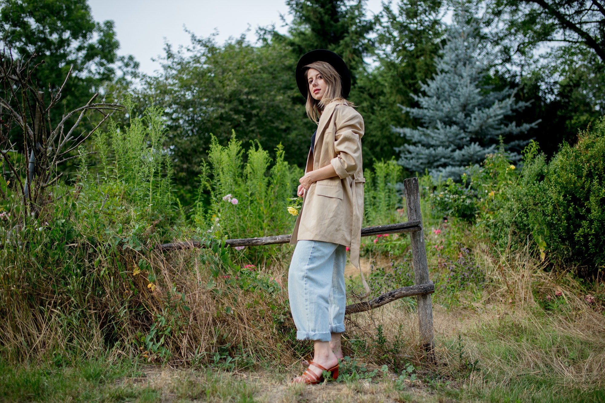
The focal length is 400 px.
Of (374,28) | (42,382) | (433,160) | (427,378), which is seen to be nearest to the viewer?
(42,382)

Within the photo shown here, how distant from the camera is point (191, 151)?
10508mm

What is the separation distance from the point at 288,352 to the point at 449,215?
3.59 m

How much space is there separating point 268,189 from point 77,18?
1800cm

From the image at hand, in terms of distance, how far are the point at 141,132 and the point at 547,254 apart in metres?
4.20

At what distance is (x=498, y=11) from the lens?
454 inches

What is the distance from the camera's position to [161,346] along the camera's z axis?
2.66 metres

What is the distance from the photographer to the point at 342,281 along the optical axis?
2580 mm

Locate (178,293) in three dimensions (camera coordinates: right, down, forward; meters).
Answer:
(-0.86, 0.64, 2.75)

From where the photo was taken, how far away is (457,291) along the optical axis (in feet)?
14.4

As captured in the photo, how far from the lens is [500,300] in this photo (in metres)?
4.00

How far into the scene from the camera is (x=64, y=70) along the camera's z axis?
52.4 feet

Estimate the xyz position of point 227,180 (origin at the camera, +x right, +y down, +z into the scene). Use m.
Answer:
(-0.89, -0.25, 4.70)

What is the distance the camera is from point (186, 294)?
2.82 meters

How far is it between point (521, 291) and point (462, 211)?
161 cm

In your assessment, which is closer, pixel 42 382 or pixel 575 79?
pixel 42 382

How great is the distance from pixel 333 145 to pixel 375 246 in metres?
3.92

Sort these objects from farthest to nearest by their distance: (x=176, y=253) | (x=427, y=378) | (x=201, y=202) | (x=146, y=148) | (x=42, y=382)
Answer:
(x=201, y=202), (x=146, y=148), (x=176, y=253), (x=427, y=378), (x=42, y=382)

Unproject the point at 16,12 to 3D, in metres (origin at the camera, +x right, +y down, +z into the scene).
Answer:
(-11.38, -7.51, 15.76)

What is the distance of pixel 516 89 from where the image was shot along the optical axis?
30.1 ft

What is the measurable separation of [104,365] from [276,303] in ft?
3.83

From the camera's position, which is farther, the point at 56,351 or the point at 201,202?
the point at 201,202

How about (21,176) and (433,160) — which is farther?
(433,160)
